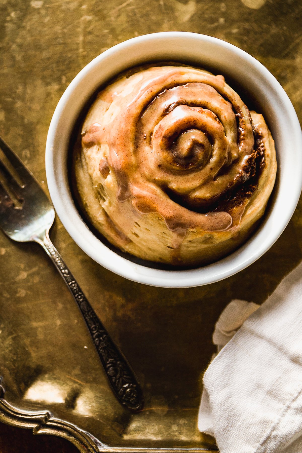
> Let me know whether the cinnamon roll located at (174,165) is farther from the camera than 0.11 m. Reply YES or NO.
YES
> Roughly how far is the point at (212,53) from the cinnamon roll located at (174,165) in the actual scene? Round it.
0.06 m
> How far is the ornate fork handle located at (100,338) from me, looking through this camera? Round it.
0.28 m
> Give me the depth of the point at (144,63). Round it.
0.25 m
> Quick one: depth of the point at (241,351)? Round it.
0.27 m
> For this image, determine the depth of the point at (212,53). Round it.
0.24 m
